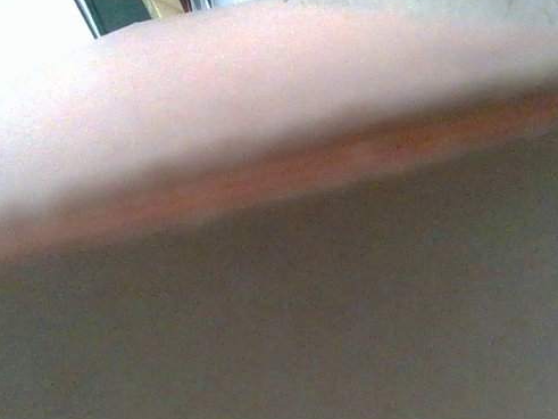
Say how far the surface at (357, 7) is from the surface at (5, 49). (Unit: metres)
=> Approximately 0.622 metres.
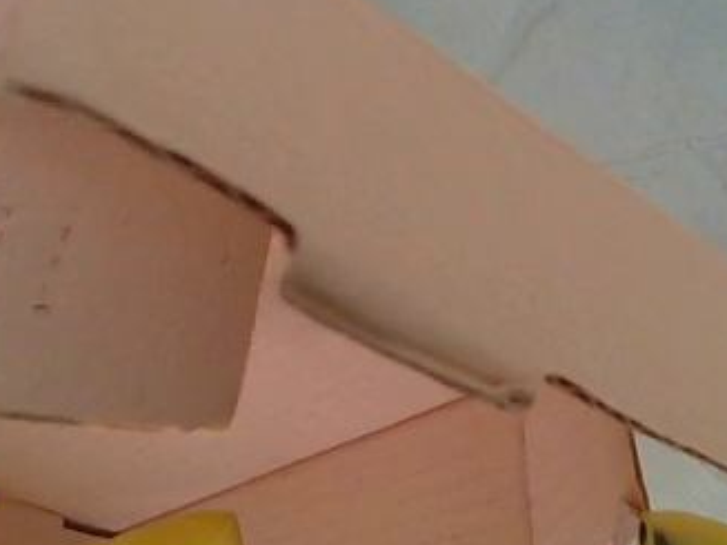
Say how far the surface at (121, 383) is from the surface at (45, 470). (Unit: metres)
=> Approximately 0.136 metres.
